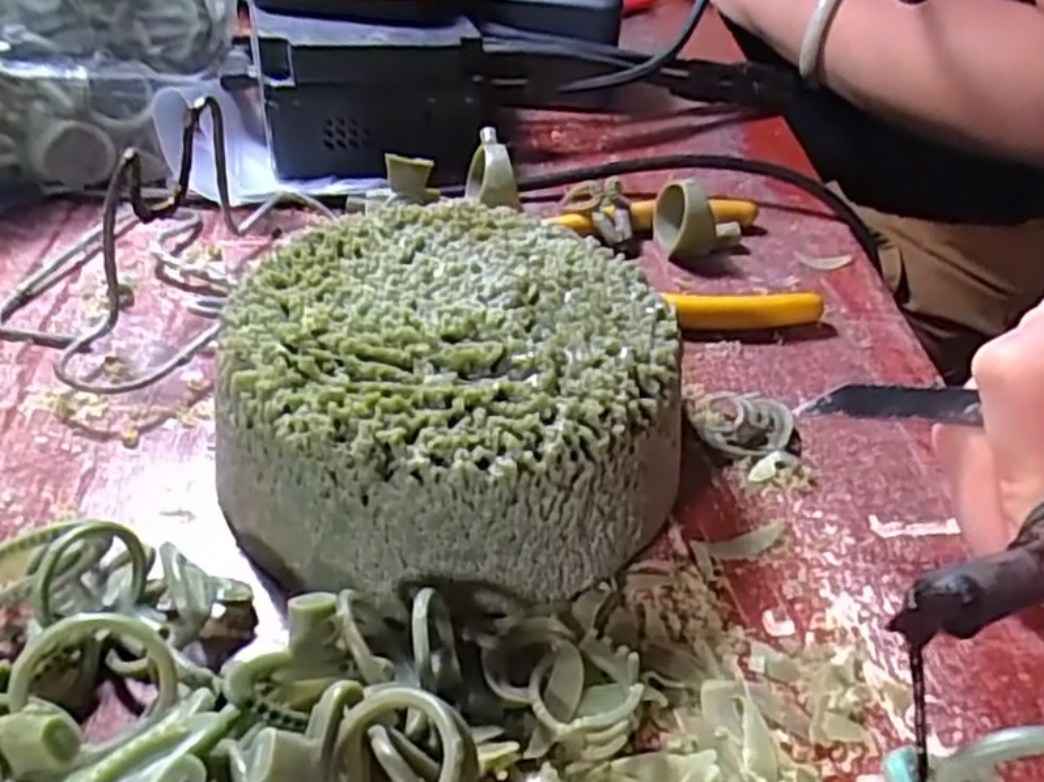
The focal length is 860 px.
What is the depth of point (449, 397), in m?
0.178
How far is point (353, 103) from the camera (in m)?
0.296
